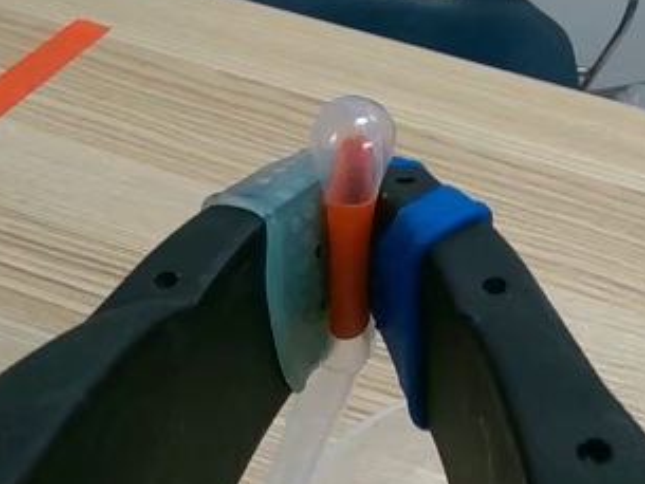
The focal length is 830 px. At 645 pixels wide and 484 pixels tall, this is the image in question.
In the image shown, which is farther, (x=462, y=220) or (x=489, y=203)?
(x=489, y=203)

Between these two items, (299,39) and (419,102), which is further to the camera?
(299,39)

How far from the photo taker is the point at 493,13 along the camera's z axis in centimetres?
104.5

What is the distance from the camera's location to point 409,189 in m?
0.112

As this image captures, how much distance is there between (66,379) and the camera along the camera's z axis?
7.5cm

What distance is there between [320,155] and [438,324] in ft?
0.103

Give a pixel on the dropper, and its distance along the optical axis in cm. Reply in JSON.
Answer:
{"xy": [356, 136], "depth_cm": 11.0}

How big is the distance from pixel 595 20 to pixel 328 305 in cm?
146.3

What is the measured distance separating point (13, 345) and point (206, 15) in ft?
0.749

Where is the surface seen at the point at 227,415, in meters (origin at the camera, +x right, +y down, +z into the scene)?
(-0.011, 0.020, 0.099)

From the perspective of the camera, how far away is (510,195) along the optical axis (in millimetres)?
363

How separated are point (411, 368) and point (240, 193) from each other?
0.103ft

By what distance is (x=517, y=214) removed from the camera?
354mm

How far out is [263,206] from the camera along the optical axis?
0.345ft

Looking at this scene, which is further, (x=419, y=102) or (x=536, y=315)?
(x=419, y=102)

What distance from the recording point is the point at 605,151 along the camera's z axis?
392 mm

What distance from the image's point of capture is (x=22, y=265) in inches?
12.49

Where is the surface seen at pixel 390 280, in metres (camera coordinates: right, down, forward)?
(0.009, 0.005, 0.110)
